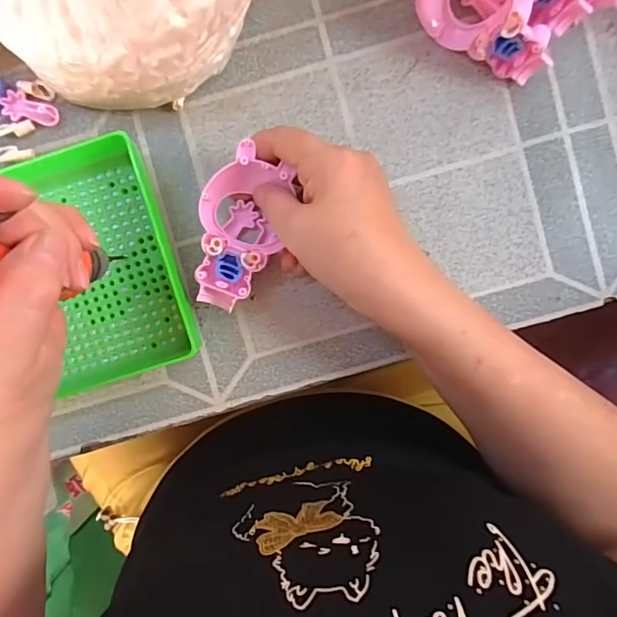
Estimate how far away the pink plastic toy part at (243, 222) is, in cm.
30.5
